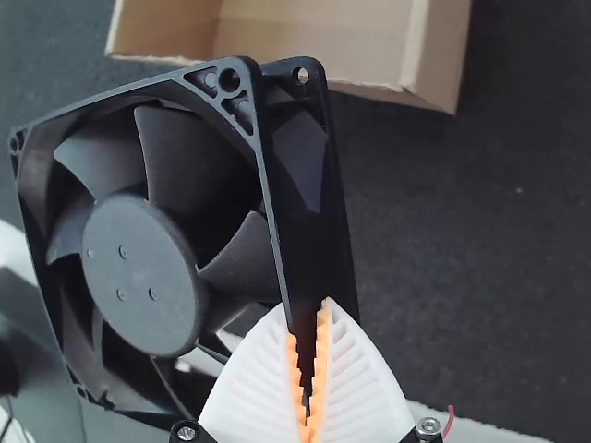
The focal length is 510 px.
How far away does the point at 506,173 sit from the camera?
9.64 inches

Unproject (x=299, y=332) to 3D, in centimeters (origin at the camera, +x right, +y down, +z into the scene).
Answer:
(-0.1, 2.6, 13.0)

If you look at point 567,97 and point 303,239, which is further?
point 567,97

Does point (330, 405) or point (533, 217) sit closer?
point (330, 405)

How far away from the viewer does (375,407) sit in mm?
109

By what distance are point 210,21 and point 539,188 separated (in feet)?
0.735

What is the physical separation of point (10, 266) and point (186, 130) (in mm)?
467

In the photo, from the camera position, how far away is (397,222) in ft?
0.907

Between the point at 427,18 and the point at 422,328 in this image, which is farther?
the point at 422,328

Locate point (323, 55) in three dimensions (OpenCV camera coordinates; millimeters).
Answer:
(12, -102, 279)

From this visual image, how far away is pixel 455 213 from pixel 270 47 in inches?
5.84

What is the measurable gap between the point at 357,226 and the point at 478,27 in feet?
0.442

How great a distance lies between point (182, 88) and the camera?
0.411 feet

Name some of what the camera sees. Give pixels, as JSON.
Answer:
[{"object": "blades", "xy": [139, 176]}]

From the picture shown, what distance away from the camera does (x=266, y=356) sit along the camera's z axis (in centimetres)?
12.2

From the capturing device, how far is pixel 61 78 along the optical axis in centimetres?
40.2

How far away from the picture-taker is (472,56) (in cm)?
24.4

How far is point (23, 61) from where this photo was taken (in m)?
0.435
